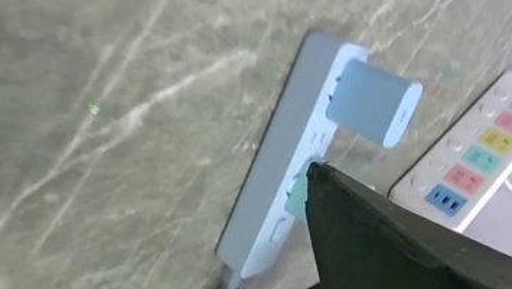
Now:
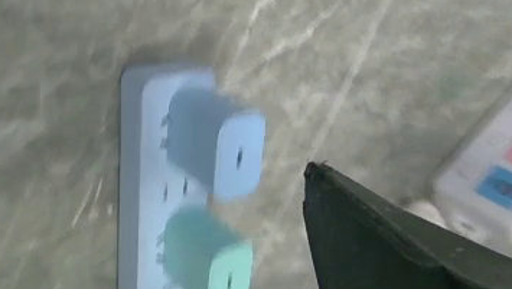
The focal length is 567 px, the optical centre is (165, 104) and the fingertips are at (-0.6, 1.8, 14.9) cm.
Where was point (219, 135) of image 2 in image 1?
[405, 94]
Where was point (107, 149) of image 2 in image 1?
[274, 93]
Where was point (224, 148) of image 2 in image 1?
[401, 104]
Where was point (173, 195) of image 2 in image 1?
[320, 140]
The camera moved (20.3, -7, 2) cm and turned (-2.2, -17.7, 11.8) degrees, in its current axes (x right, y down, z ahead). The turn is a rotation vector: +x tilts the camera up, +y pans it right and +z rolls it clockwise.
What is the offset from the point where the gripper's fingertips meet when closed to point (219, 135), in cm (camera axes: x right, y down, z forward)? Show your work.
Same point in image 1: (405, 94)
Lens distortion: small
With the camera's turn undone = (405, 94) rotated by (2.2, 17.7, -11.8) degrees = (640, -12)
Disparity in x = 640 − 219 = 421 px
Pixels from centre = 640 − 165 = 475 px
Depth = (focal length × move right − pixels from centre × move ahead) / disparity = (567 × 20.3 − 475 × 2) / 421 = (11510.1 − 950) / 421 = 10560.1 / 421 = 25.1 cm
Right of the camera = (x − centre x) × depth / focal length = (219 − 165) × 25.1 / 567 = 2.4 cm
Down from the camera = (y − centre y) × depth / focal length = (135 − 104) × 25.1 / 567 = 1.4 cm
Offset = (right, down, depth) − fingertips = (2.4, 1.4, 25.1) − (-0.6, 1.8, 14.9) = (3.0, -0.4, 10.2) cm
Would closing now pinch that exact spot? no
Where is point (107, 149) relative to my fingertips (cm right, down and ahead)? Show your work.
Same point in image 1: (274, 93)
Lens distortion: small
With the camera's turn undone = (274, 93) rotated by (2.2, 17.7, -11.8) degrees = (465, 24)
Disparity in x = 465 − 107 = 358 px
Pixels from centre = 465 − 165 = 300 px
Depth = (focal length × move right − pixels from centre × move ahead) / disparity = (567 × 20.3 − 300 × 2) / 358 = (11510.1 − 600) / 358 = 10910.1 / 358 = 30.5 cm
Right of the camera = (x − centre x) × depth / focal length = (107 − 165) × 30.5 / 567 = -3.1 cm
Down from the camera = (y − centre y) × depth / focal length = (149 − 104) × 30.5 / 567 = 2.4 cm
Offset = (right, down, depth) − fingertips = (-3.1, 2.4, 30.5) − (-0.6, 1.8, 14.9) = (-2.5, 0.6, 15.6) cm
Would closing now pinch that exact spot? no
